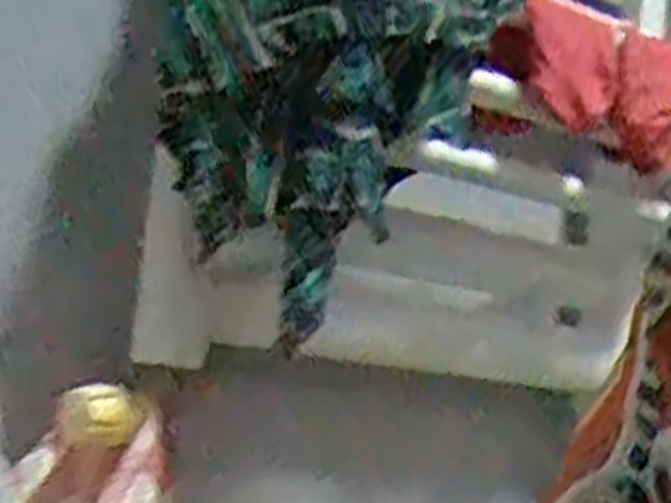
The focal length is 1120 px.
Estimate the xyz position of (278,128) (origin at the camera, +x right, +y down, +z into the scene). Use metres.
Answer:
(-0.033, -0.071, 0.656)

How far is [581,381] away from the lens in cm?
93.6

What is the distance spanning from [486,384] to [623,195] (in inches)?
7.54

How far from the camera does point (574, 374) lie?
3.054 feet

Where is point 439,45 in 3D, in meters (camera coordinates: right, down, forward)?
(0.062, -0.124, 0.677)

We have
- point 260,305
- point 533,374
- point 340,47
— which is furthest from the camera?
point 533,374

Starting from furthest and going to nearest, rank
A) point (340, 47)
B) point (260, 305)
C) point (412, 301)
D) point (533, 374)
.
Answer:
point (533, 374) > point (412, 301) > point (260, 305) > point (340, 47)

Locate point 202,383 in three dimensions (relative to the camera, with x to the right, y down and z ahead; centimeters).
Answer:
(-8.5, 8.4, 71.7)

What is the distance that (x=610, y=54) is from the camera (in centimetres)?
79.8

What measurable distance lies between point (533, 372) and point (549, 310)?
0.174ft

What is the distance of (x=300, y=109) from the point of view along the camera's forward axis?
0.654m

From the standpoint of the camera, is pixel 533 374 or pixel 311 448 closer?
pixel 311 448

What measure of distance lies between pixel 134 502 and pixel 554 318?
1.349 feet

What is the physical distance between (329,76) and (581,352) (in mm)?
394

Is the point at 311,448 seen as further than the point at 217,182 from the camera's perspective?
Yes

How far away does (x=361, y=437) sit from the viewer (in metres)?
0.846

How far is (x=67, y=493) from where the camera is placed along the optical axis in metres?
0.653

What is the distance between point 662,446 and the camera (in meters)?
0.232

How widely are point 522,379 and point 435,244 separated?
168 mm

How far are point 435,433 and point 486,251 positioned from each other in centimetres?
15.2

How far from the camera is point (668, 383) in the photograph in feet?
0.767

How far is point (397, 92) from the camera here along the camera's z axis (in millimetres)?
655
